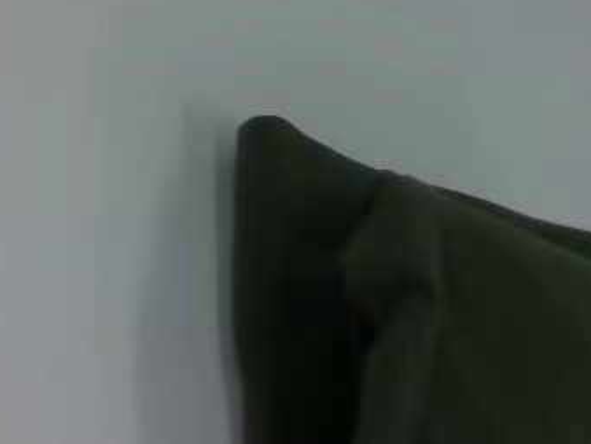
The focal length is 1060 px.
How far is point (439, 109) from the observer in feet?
0.956

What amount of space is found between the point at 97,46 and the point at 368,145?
74mm

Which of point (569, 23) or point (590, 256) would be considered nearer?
point (590, 256)

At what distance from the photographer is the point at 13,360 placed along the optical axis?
0.619 feet

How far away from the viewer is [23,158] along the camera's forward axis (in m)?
0.210

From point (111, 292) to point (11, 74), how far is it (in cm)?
5.1

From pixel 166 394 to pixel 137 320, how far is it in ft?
0.051

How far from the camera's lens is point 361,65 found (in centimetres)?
28.3

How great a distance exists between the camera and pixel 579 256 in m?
0.283

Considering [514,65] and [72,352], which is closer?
[72,352]

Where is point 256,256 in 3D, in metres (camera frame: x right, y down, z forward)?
(-0.008, 0.007, 0.228)

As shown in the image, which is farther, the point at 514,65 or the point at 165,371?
the point at 514,65

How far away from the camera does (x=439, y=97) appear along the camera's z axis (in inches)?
11.58

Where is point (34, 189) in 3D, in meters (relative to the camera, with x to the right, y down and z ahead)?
(-0.052, -0.006, 0.208)

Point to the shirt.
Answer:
(462, 362)

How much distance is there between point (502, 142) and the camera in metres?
0.299

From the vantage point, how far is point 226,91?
0.821ft
